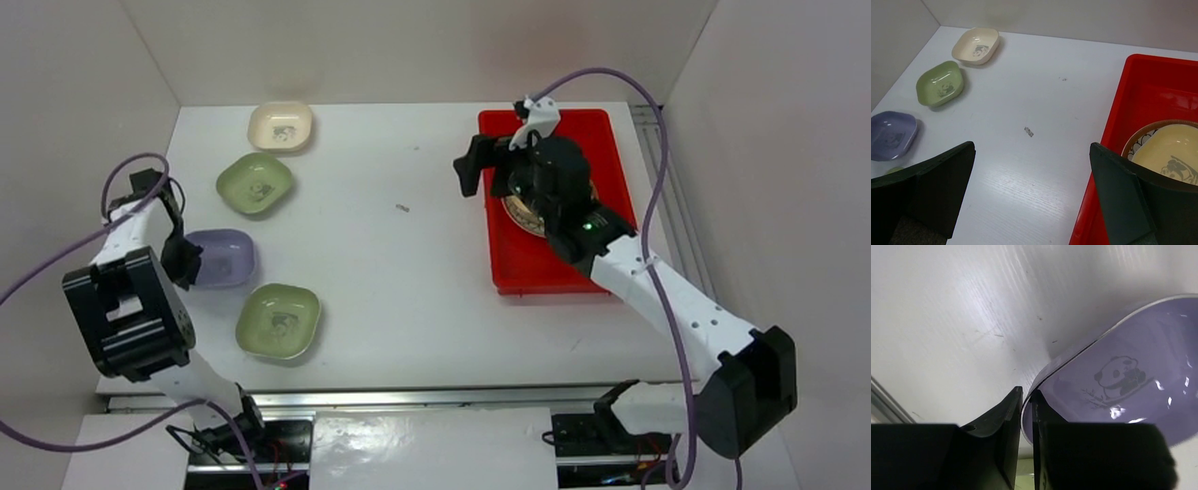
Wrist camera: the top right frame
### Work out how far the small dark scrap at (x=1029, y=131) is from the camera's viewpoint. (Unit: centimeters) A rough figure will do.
48 centimeters

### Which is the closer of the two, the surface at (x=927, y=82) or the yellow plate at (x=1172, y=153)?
the yellow plate at (x=1172, y=153)

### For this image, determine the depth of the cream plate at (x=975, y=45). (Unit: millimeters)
669 millimeters

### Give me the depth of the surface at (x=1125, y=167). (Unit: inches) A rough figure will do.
4 inches

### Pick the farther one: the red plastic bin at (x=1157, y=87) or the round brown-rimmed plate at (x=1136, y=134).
the red plastic bin

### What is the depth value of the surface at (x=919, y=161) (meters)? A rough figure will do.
0.51 meters

